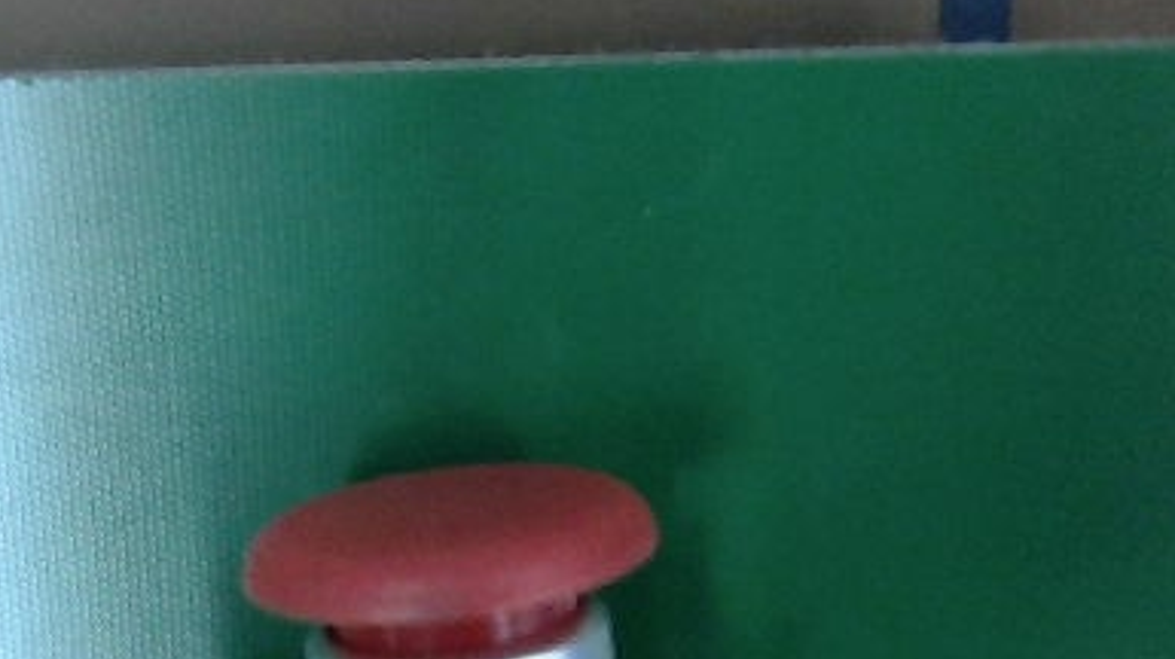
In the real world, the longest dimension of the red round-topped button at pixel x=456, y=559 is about 3.8 cm.
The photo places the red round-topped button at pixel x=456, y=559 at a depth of 13.0 cm.
